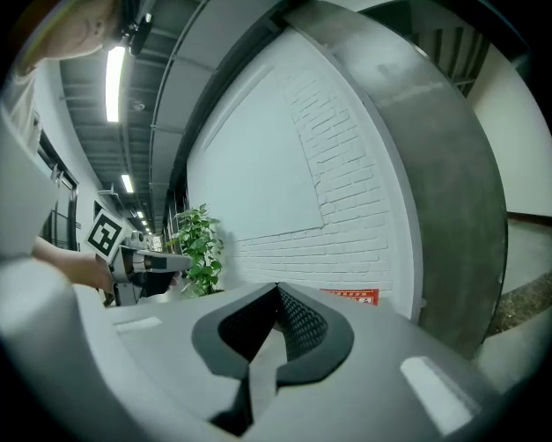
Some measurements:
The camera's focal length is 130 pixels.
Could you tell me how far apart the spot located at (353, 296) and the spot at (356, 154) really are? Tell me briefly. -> Close to 2.5 ft.
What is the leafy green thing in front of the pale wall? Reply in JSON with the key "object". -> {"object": "plant"}
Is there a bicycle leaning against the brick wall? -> No, there isn't.
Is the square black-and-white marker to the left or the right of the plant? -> To the left
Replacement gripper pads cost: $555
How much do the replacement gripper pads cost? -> $555
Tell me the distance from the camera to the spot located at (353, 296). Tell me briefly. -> Looks like 1.9 ft.
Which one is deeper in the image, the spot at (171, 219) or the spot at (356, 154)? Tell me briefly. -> That's the spot at (171, 219).
